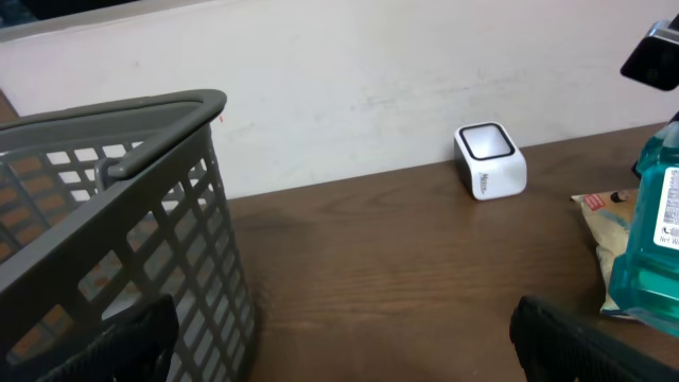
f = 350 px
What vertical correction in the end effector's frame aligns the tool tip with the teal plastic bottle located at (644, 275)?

5.6 centimeters down.

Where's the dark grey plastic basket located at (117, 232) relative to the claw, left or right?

Left.

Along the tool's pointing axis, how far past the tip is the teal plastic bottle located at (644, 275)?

8.3 centimeters.

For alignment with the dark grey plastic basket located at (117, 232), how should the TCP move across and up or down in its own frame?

11.7 centimeters left, then 2.6 centimeters down.

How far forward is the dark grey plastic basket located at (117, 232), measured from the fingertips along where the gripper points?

8.0 centimeters.

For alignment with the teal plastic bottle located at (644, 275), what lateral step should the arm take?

17.2 centimeters right.

